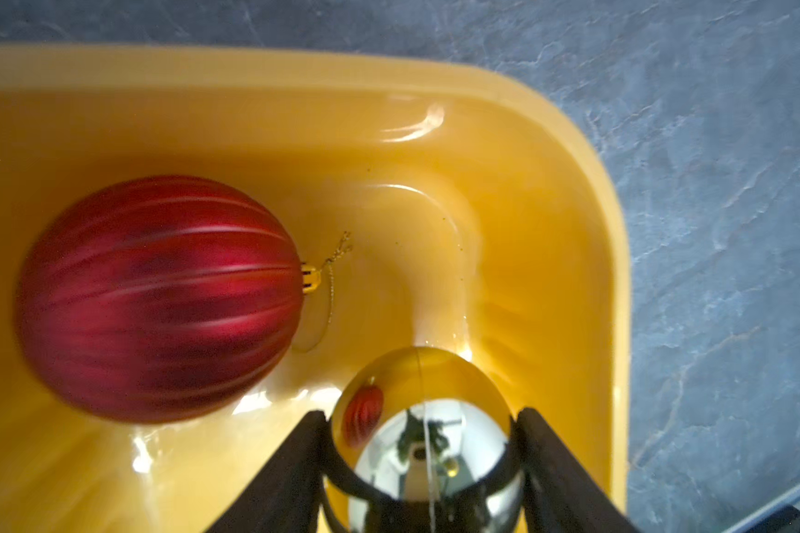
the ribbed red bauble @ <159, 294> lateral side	Left.
